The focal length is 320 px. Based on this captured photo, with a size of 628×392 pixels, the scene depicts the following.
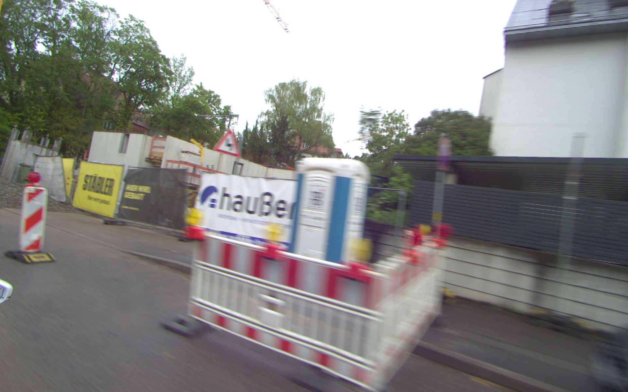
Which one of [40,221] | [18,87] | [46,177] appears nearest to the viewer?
[40,221]

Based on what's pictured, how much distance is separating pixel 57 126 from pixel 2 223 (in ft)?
77.0

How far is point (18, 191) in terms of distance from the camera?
1171 cm

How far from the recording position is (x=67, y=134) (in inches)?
1101

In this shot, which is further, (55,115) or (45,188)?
(55,115)

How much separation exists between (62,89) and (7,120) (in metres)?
4.51

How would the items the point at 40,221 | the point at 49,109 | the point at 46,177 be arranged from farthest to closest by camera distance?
the point at 49,109, the point at 46,177, the point at 40,221

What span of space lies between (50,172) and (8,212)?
143 inches

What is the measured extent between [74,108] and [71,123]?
3.01 m

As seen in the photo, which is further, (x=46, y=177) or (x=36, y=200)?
(x=46, y=177)

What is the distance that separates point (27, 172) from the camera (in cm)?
1734

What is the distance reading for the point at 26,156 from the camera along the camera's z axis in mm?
18114

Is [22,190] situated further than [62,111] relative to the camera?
No

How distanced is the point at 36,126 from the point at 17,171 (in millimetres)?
11222

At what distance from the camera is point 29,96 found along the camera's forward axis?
1002 inches

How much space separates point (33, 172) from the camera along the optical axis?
16.9 meters

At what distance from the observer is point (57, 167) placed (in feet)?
42.0

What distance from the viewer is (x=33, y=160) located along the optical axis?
18.4 m

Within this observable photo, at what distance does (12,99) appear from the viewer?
3295 cm

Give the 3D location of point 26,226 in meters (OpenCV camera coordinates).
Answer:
(-7.51, 0.53, 8.38)

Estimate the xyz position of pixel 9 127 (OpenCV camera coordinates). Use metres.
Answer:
(-21.69, -5.31, 22.90)

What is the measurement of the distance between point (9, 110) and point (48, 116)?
2.71 m

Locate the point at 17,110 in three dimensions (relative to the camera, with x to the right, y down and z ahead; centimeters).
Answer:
(-2550, -779, 2761)
